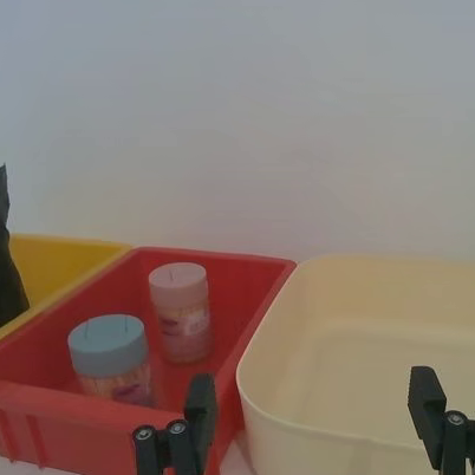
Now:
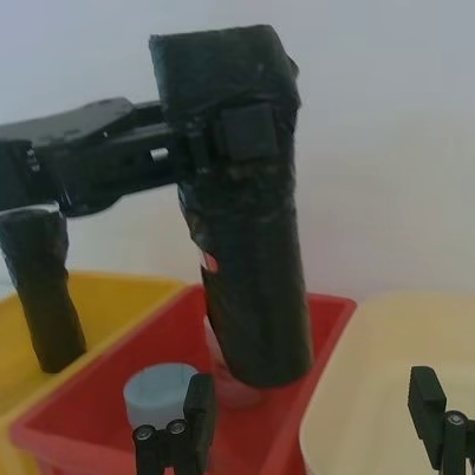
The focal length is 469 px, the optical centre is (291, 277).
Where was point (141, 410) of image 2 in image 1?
[85, 355]
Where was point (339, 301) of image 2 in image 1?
[280, 262]
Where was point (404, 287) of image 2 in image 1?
[342, 251]
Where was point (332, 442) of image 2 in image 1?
[269, 388]
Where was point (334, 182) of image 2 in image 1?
[277, 148]
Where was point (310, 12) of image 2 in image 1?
out of view
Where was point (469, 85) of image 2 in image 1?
[403, 58]
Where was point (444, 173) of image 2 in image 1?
[379, 141]
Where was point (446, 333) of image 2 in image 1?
[378, 292]
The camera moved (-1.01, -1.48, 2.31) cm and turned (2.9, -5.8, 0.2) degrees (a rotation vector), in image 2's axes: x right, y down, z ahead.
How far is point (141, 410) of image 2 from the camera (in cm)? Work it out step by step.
Match in image 1: (85, 355)
Lens distortion: small
Without the rotation = (85, 355) rotated by (-2.9, 5.8, -0.2) degrees = (138, 377)
Disparity in y = 377 - 410 = -33 px
Pixels from centre = 377 - 277 = 100 px
Depth = (focal length * move down - pixels from centre * move ahead) / disparity = (469 * (-1.48) - 100 * 2.31) / (-33) = (-694.12 - 231) / (-33) = -925.12 / (-33) = 28.0 cm
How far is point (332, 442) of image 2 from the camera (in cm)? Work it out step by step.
Match in image 1: (269, 388)
Lens distortion: small
Without the rotation = (269, 388) rotated by (-2.9, 5.8, -0.2) degrees = (317, 413)
Disparity in y = 413 - 442 = -29 px
Pixels from centre = 413 - 277 = 136 px
Depth = (focal length * move down - pixels from centre * move ahead) / disparity = (469 * (-1.48) - 136 * 2.31) / (-29) = (-694.12 - 314.16) / (-29) = -1008.28 / (-29) = 34.8 cm
